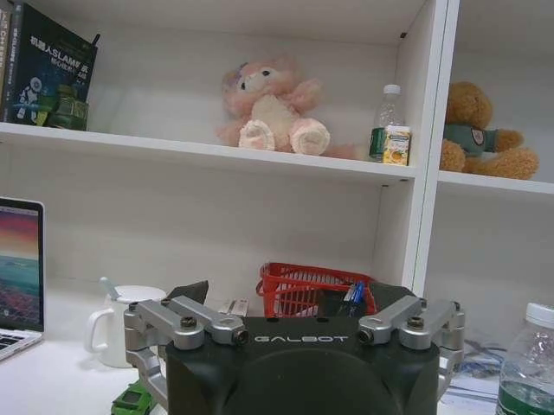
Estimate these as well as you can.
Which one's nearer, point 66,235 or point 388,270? point 388,270
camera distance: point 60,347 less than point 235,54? Yes.
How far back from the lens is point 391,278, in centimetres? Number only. 59.9
